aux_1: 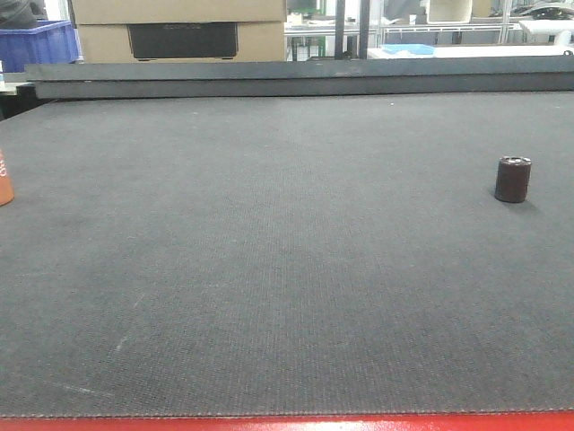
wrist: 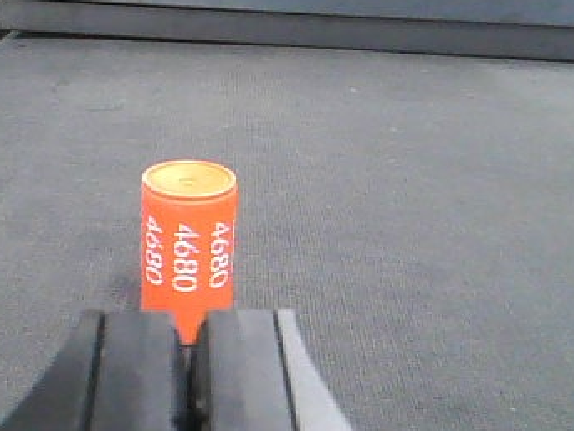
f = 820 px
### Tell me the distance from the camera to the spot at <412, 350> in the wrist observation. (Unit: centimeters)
about 42.2 centimetres

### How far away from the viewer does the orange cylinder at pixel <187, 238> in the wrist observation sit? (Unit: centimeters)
about 37.9 centimetres

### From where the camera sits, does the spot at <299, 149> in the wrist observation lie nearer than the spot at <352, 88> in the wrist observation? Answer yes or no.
yes

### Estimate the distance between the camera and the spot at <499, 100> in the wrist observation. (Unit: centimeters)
about 82.5 centimetres

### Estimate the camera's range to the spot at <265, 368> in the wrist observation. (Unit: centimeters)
about 9.8 centimetres

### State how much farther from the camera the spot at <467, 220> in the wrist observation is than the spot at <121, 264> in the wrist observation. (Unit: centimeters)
about 9.8 centimetres

